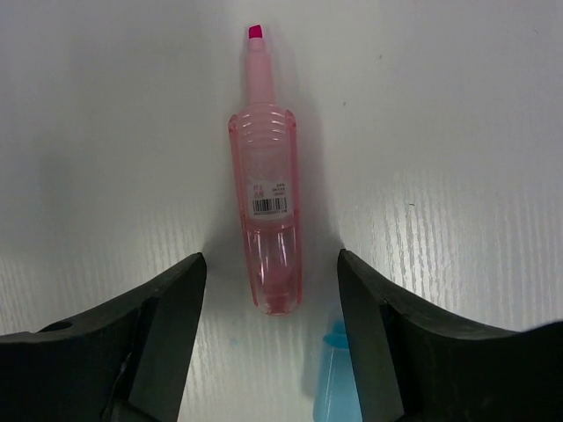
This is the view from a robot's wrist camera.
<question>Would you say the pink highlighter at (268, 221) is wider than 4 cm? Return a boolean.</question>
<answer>false</answer>
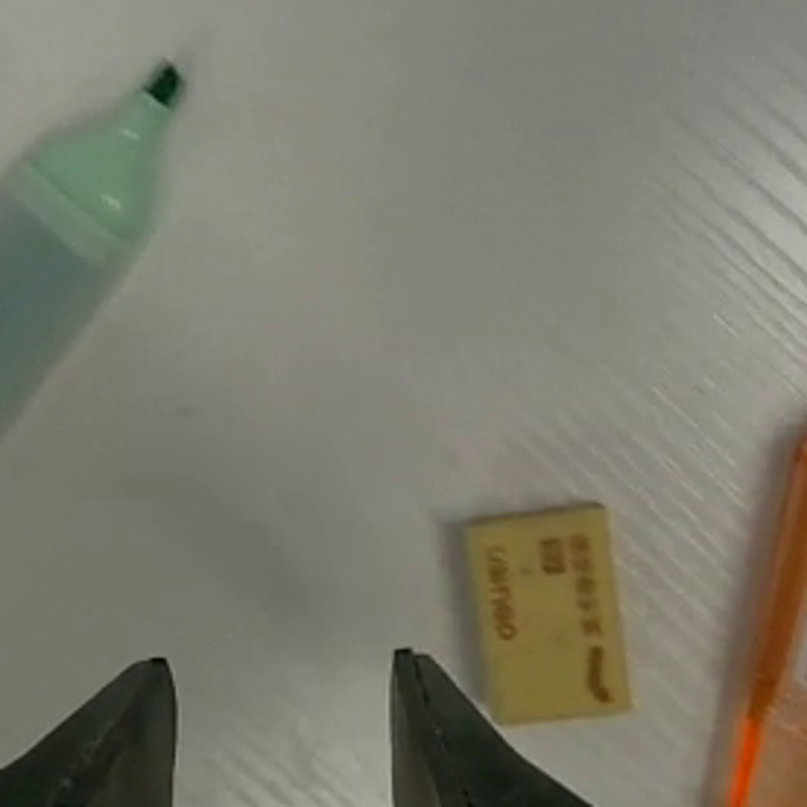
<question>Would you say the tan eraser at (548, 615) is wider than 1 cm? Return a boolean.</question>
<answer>true</answer>
